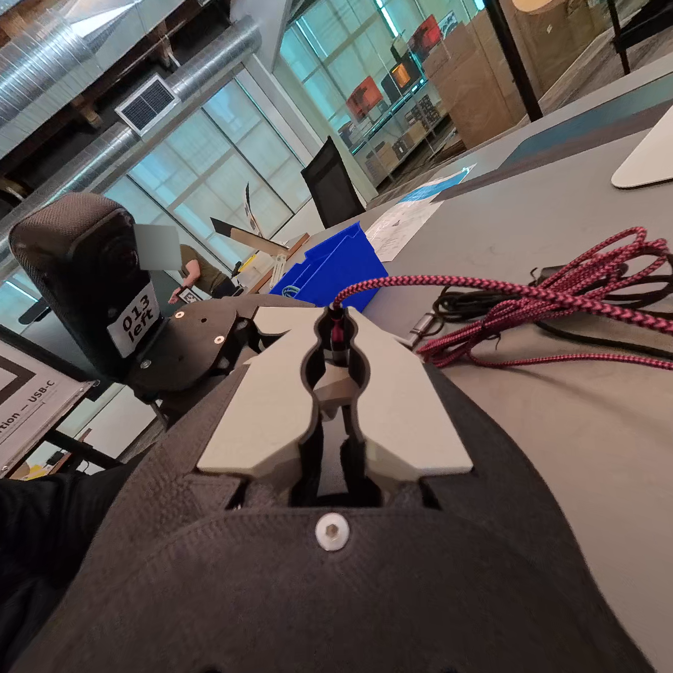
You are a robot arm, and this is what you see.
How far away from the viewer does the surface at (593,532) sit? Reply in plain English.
The distance between the lens and the surface at (593,532) is 125 mm.

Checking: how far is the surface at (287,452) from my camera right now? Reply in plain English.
From the viewpoint of this photo, the surface at (287,452) is 67 mm away.

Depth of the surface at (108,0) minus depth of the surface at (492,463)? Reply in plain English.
The depth of the surface at (108,0) minus the depth of the surface at (492,463) comes out to 2133 mm.

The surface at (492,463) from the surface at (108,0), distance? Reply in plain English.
A straight line from the surface at (492,463) to the surface at (108,0) would be 3848 mm long.

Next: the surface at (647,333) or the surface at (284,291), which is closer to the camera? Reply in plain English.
The nearer to the camera, of the surface at (647,333) and the surface at (284,291), is the surface at (647,333).

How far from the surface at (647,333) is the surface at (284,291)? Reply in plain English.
Going straight from the surface at (284,291) to the surface at (647,333) covers 501 mm.

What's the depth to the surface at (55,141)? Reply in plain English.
The depth of the surface at (55,141) is 3402 mm.

